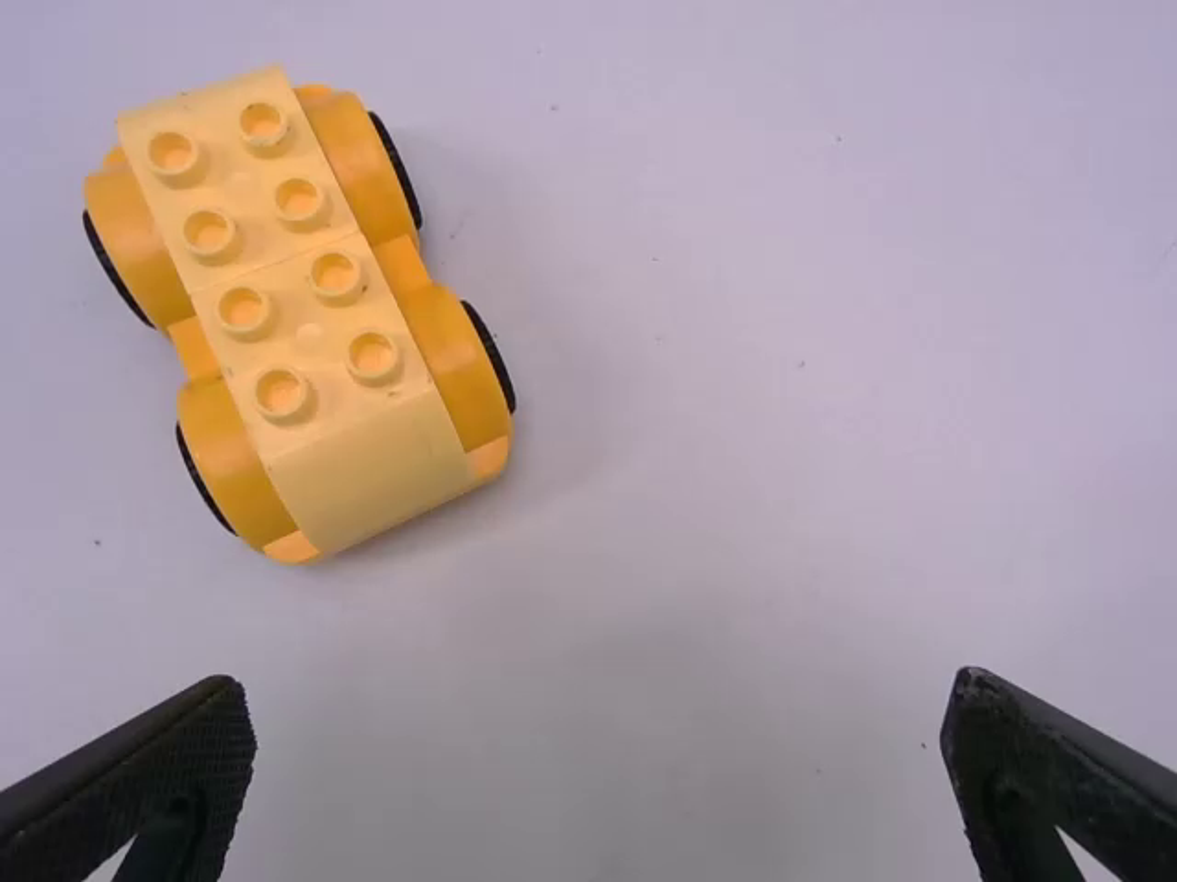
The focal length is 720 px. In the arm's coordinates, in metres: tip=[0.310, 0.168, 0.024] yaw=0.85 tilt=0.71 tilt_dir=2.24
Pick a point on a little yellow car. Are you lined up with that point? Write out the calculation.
Little yellow car: pixel (304, 322)
Going straight down, the gripper lands at: (553, 680)
Offset right in the image ≈ -0.048 m
Offset up in the image ≈ 0.063 m
Image right, in the arm's axes = (cos(yaw), sin(yaw)) = (cos(0.85), sin(0.85)) = (0.660, 0.751)
Image up, in the arm's axes = (-sin(yaw), cos(yaw)) = (-0.751, 0.660)
Move = offset right × image right + offset up × image up = -0.048 × (0.660, 0.751) + 0.063 × (-0.751, 0.660) = (-0.079, 0.006) m
Target = tip + move = (0.310, 0.168) + (-0.079, 0.006) = (0.231, 0.174) m
Distance to move = √((-0.079)² + 0.006²) = 0.079 m
Lined up (within 0.02 m)? 0.079 ≥ 0.02, so no
